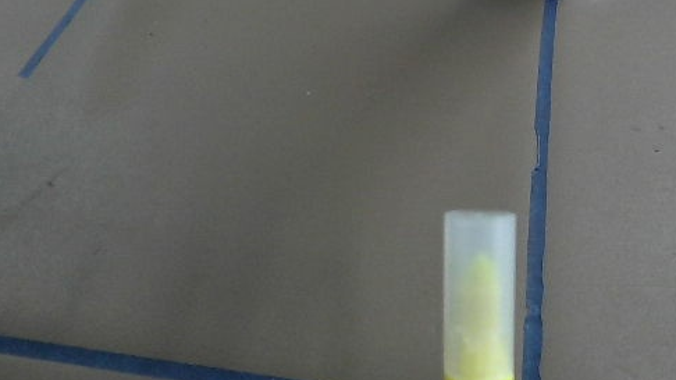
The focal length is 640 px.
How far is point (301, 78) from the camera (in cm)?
48.0
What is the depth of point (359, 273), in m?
0.376
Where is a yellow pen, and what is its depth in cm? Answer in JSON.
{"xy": [479, 237], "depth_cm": 11.9}
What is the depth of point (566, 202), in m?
0.398
